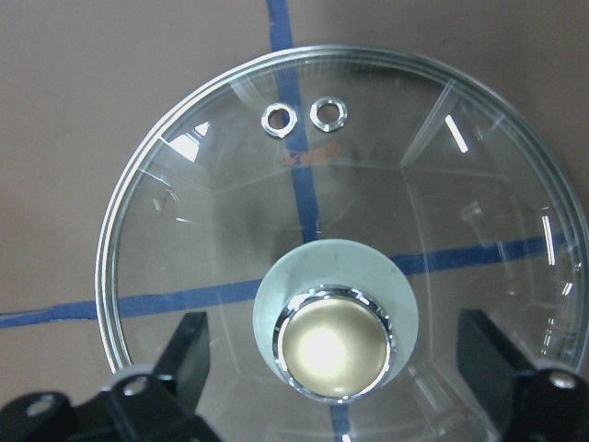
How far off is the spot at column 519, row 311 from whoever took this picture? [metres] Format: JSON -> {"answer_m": 0.212}
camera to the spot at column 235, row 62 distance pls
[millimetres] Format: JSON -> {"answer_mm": 205}
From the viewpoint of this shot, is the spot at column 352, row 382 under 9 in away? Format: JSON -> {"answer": true}
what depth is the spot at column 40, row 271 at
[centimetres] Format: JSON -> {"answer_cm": 22.6}
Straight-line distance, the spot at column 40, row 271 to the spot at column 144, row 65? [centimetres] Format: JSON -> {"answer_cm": 12.0}
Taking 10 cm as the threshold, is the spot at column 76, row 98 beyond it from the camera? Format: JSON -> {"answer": true}
